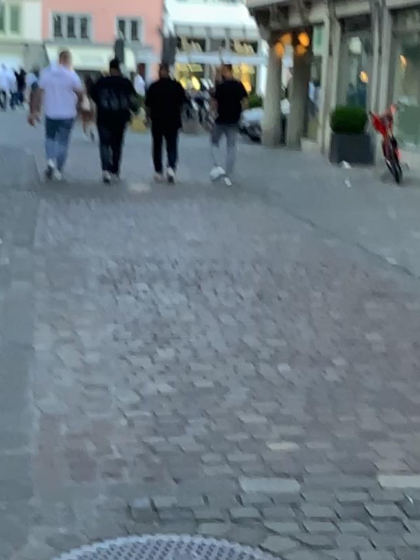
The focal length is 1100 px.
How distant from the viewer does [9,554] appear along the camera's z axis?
119 inches

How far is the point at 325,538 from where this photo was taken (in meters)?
3.18

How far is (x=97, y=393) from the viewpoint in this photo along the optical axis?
4.33 m

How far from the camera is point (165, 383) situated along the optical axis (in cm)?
444
